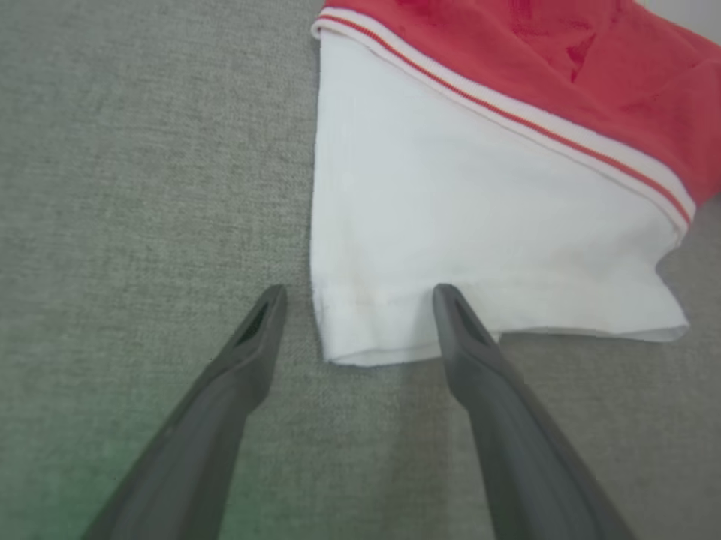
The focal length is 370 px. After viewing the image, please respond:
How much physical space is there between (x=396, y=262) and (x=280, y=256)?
0.036m

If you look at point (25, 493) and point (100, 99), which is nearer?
point (25, 493)

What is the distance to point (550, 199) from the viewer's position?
0.444 ft

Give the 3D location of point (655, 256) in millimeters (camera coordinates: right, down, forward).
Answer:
(115, -6, 141)

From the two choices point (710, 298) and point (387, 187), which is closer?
point (387, 187)

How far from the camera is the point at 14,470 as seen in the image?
69 mm

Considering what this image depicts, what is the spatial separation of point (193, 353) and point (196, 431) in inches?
1.15

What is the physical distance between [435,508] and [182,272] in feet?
0.295

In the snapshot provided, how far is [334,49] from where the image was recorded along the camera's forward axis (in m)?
0.145

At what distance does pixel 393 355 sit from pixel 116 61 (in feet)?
0.428

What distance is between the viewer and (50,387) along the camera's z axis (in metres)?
0.077

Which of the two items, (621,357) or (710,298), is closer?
(621,357)

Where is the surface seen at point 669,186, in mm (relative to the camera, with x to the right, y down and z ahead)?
(120, -33, 140)

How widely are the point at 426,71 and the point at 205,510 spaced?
0.522 ft

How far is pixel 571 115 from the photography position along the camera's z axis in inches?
5.95

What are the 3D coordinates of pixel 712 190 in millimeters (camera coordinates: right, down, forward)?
(153, -35, 155)

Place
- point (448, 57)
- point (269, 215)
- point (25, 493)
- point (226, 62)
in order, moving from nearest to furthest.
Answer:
point (25, 493), point (269, 215), point (226, 62), point (448, 57)

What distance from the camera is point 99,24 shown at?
0.125 meters

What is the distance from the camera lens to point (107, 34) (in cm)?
12.4

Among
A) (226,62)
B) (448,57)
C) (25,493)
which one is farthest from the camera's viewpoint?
(448,57)

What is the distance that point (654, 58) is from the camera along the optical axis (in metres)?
0.184

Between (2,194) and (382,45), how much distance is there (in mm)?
137

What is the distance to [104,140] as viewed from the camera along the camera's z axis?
0.105m
